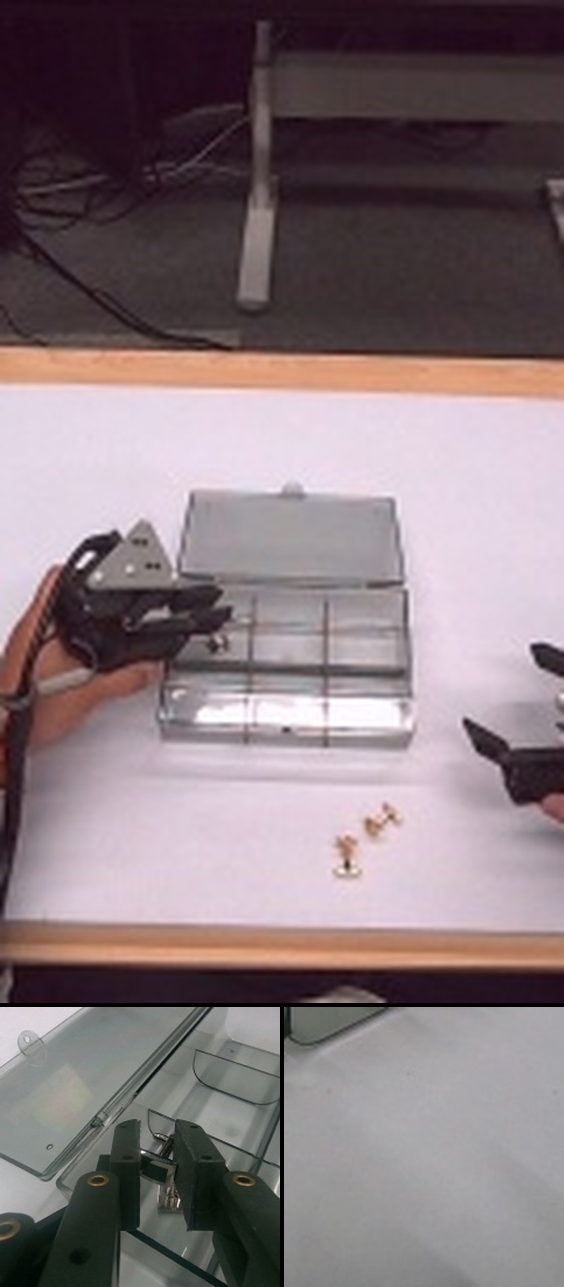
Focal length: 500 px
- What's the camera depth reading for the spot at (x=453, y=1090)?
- 6.6 inches.
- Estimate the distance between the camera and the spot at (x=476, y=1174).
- 5.8 inches.
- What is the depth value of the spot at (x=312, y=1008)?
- 5.9 inches.
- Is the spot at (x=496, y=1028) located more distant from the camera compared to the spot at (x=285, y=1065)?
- Yes.
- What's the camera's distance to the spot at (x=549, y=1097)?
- 6.9 inches.
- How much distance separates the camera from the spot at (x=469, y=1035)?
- 7.4 inches.
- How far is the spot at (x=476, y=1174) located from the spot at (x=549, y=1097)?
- 1.8 inches.
